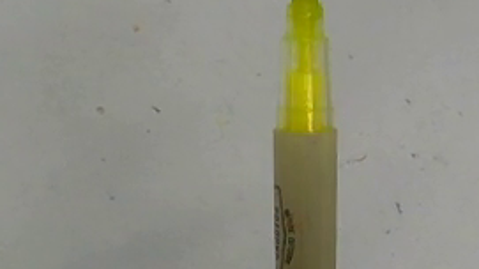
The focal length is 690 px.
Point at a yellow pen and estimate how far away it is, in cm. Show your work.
Location: (306, 234)
Edge pixels: (276, 254), (336, 254)
Size in the image = 336 − 276 = 60 px
True size ≈ 1.1 cm
Depth = focal length × true size ÷ size in the image = 690 × 1.1 ÷ 60 = 12.7 cm
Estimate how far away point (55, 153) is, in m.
0.30
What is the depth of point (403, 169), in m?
0.40
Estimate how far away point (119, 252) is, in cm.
31.3
